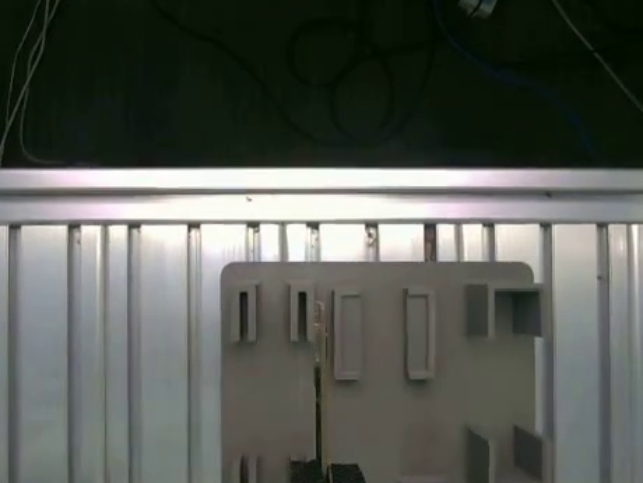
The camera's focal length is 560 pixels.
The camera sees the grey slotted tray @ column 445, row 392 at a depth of 36.4 centimeters.
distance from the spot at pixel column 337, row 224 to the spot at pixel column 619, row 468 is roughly 25.4 centimeters
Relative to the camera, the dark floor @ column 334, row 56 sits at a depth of 123.6 centimeters.
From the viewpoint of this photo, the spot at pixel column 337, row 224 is 37.6 centimeters away.
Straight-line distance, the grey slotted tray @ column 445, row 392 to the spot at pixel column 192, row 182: 21.7 centimeters.
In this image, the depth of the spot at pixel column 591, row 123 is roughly 127.6 centimeters.
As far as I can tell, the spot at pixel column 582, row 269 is 38.7 centimeters from the camera.
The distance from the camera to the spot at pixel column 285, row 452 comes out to 35.1 centimeters.
